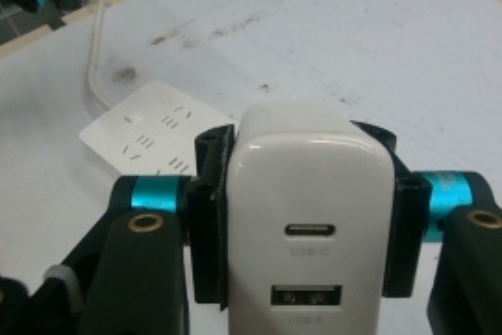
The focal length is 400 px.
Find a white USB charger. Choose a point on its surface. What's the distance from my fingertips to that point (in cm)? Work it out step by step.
Where the fingertips would meet: at (290, 202), depth ≈ 11.2 cm
White USB charger: at (308, 243), depth ≈ 8.5 cm
Ahead = object depth − fingertip depth = 8.5 − 11.2 = -2.7 cm
Right of the fingertips ≈ 0.2 cm
Down from the fingertips ≈ 0.7 cm
Total distance = √(ahead² + right² + down²) = √((-2.7)² + 0.2² + 0.7²) = 2.8 cm
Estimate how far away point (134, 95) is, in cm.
35.2
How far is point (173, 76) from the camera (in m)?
0.413
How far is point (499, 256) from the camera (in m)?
0.067
